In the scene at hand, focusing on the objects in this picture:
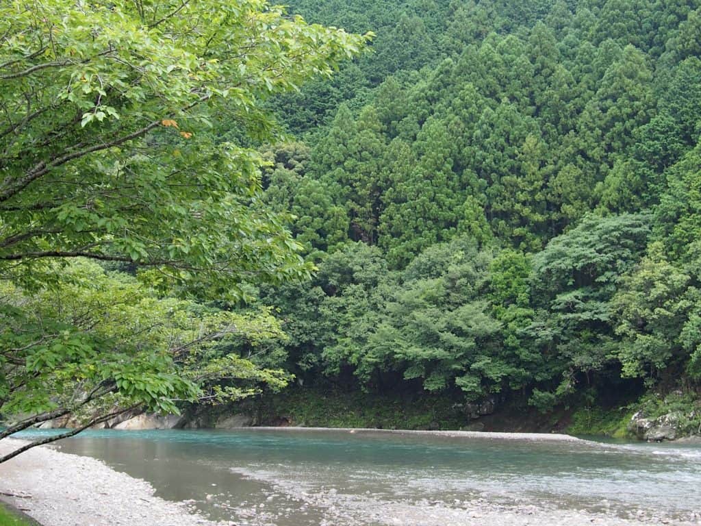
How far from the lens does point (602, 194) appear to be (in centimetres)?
4516

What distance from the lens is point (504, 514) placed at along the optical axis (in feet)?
43.7

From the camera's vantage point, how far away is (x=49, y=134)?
19.0ft

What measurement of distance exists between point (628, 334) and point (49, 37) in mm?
32443

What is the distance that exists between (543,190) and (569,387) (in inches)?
761

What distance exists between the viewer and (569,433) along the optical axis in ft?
116

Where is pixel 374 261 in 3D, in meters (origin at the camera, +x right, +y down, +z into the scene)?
(1.74, -0.08, 47.47)

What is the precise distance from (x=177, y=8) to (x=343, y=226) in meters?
45.0

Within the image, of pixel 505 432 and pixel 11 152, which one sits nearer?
pixel 11 152

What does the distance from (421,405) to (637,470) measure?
2258 centimetres

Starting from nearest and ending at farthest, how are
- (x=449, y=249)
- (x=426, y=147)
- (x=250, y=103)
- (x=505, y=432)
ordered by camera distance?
1. (x=250, y=103)
2. (x=505, y=432)
3. (x=449, y=249)
4. (x=426, y=147)

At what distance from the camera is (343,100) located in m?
70.6

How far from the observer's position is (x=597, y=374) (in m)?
36.3

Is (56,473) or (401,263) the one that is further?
(401,263)

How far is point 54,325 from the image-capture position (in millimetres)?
6305

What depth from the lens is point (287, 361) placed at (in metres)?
45.4

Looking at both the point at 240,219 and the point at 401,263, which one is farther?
the point at 401,263

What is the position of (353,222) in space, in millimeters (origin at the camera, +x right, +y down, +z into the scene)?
(255, -3317, 53469)

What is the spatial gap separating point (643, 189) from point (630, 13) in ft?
83.6

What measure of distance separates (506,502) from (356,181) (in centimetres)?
4178

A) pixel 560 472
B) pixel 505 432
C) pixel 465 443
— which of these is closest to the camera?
pixel 560 472

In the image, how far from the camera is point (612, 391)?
36.8 metres

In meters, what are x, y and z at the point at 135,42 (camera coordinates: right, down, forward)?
(-1.65, -1.69, 4.95)
